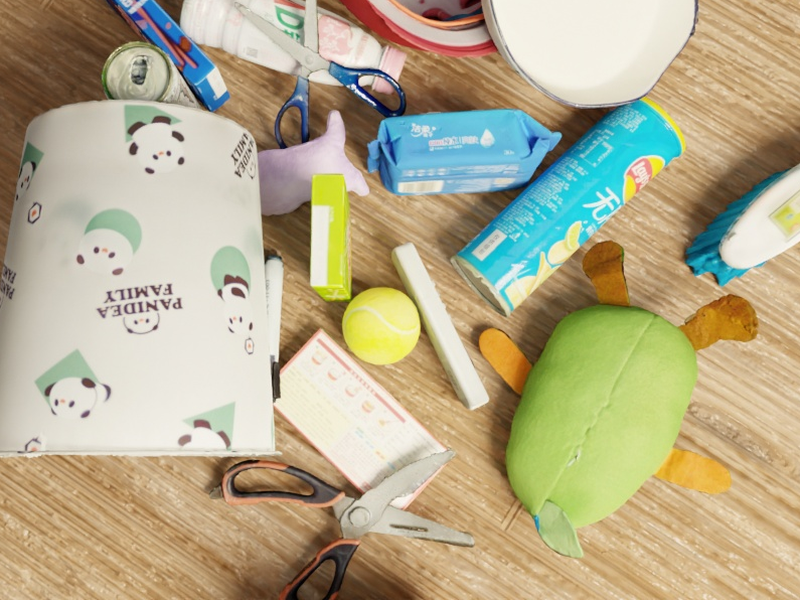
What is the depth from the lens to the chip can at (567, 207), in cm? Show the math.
Edge pixels: (476, 290), (667, 112)
Actual size across the view ≈ 22.3 cm
Apparent size = √((667 - 476)² + (290 - 112)²) = 261 px
Focal length ≈ 920 px
Distance from the camera = focal length · actual size / apparent size = 920 · 22.3 / 261 = 78.6 cm
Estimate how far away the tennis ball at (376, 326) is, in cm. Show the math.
Edge pixels: (341, 326), (420, 326)
Actual size across the view ≈ 6.7 cm
Apparent size = 420 - 341 = 79 px
Distance from the camera = focal length · actual size / apparent size = 920 · 6.7 / 79 = 78.0 cm
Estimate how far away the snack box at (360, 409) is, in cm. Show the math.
Edge pixels: (289, 360), (401, 468)
Actual size across the view ≈ 13.3 cm
Apparent size = √((401 - 289)² + (468 - 360)²) = 156 px
Distance from the camera = focal length · actual size / apparent size = 920 · 13.3 / 156 = 78.4 cm
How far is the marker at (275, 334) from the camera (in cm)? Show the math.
Edge pixels: (274, 251), (274, 399)
Actual size across the view ≈ 12.7 cm
Apparent size = 399 - 251 = 148 px
Distance from the camera = focal length · actual size / apparent size = 920 · 12.7 / 148 = 78.9 cm
